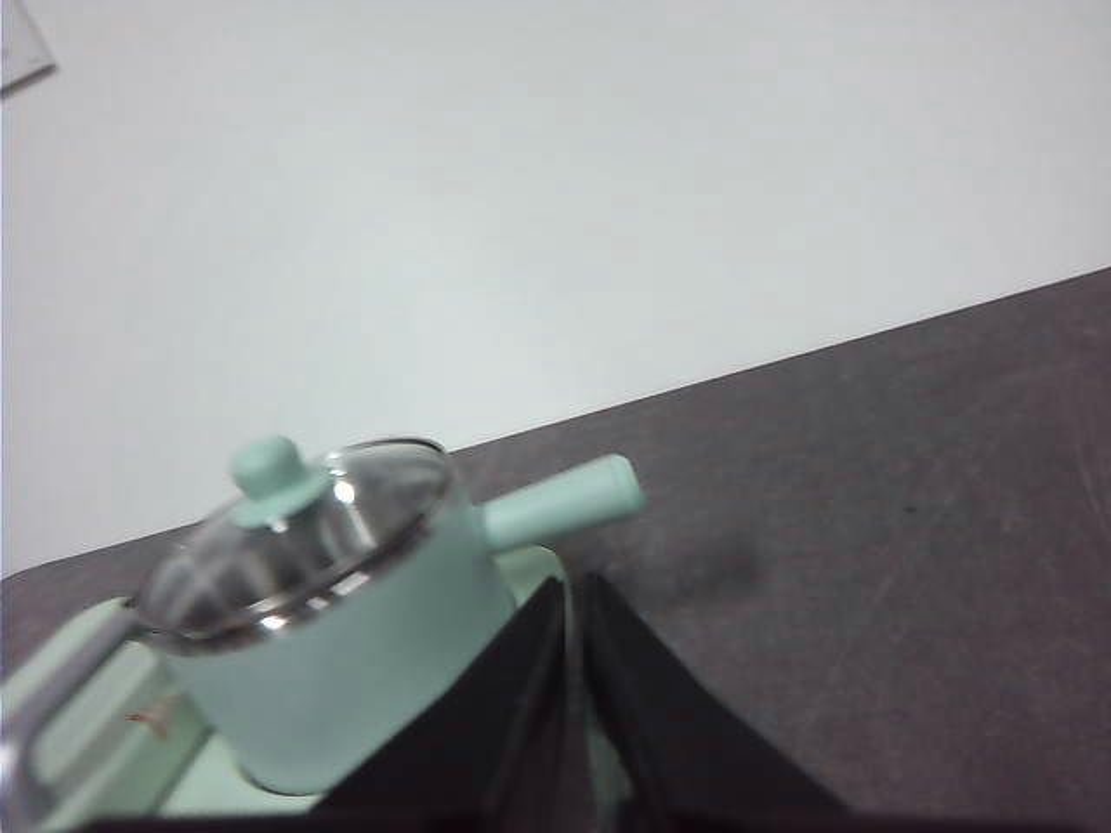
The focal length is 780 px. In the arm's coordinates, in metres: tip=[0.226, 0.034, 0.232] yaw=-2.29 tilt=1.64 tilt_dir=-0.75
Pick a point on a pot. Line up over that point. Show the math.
Pot: pixel (339, 669)
Where the gripper would land: below the picture
Error right in the picture ≈ -0.136 m
Error up in the picture ≈ 0.167 m
Picture right, in the arm's axes = (cos(yaw), sin(yaw)) = (cos(-2.29), sin(-2.29)) = (-0.659, -0.752)
Picture up, in the arm's axes = (-sin(yaw), cos(yaw)) = (0.752, -0.659)
Move = error right · picture right + error up · picture up = -0.136 · (-0.659, -0.752) + 0.167 · (0.752, -0.659) = (0.215, -0.008) m
Target = tip + move = (0.226, 0.034) + (0.215, -0.008) = (0.441, 0.026) m
Length of the move = √(0.215² + (-0.008)²) = 0.215 m
Lined up before the move (within 0.02 m)? 0.215 ≥ 0.02, so no
